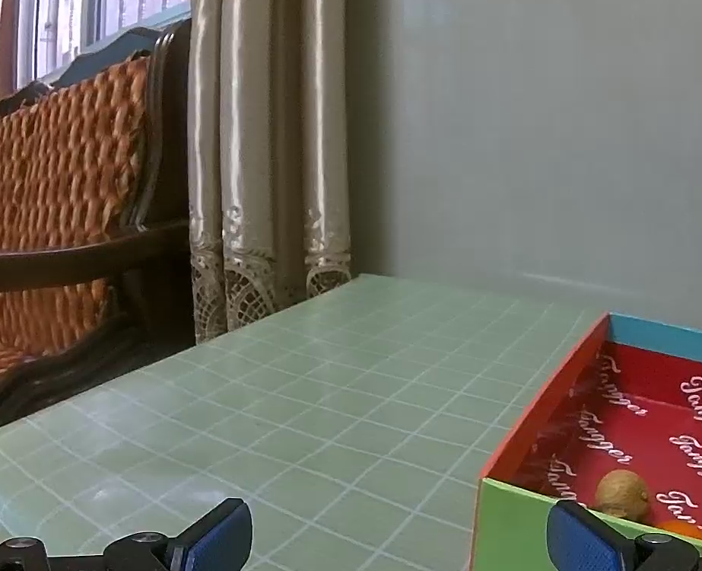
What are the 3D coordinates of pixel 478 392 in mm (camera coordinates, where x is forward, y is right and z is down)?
(383, 89, 73)

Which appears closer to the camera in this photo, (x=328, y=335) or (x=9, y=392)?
(x=328, y=335)

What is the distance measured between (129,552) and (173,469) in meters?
0.222

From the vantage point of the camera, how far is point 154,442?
320 mm

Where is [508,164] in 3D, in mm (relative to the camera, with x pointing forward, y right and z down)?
(656, 185, -149)

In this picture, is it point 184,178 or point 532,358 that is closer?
point 532,358

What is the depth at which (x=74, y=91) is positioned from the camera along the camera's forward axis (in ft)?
3.125

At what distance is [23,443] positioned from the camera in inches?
12.38

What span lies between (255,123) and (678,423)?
0.573 m

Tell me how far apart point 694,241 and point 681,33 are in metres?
0.236

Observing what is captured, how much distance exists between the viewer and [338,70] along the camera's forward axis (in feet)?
2.291

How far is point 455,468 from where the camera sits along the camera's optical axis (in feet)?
0.951

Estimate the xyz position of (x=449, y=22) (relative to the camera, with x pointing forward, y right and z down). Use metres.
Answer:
(0.663, 0.117, -0.339)

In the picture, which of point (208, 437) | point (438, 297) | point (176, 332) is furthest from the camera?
point (176, 332)

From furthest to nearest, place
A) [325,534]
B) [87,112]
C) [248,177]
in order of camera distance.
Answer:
1. [87,112]
2. [248,177]
3. [325,534]

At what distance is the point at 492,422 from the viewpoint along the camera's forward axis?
1.120 ft

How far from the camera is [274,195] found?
0.727 metres

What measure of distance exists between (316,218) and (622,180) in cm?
38.0

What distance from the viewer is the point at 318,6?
0.669 meters

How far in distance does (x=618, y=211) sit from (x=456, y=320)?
235 millimetres

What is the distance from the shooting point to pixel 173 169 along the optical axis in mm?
807

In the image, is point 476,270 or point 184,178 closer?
point 476,270

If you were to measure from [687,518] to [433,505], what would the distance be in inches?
5.16
